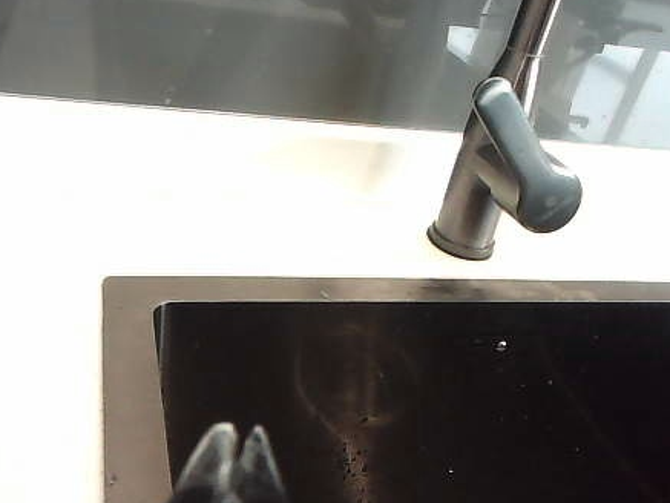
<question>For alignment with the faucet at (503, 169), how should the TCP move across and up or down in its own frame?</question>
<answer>right 12.2 cm; down 11.6 cm</answer>
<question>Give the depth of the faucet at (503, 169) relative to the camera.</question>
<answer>41.2 cm</answer>
